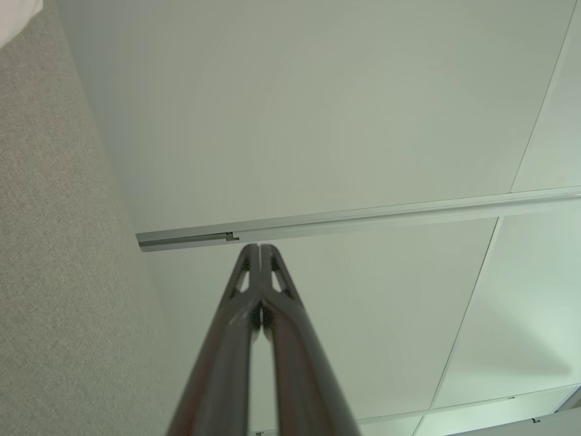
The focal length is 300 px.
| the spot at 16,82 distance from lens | 20 cm. |
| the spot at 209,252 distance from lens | 79 cm. |
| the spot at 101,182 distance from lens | 32 cm. |
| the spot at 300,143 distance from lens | 69 cm. |
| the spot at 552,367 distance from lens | 142 cm. |
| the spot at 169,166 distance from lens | 65 cm. |
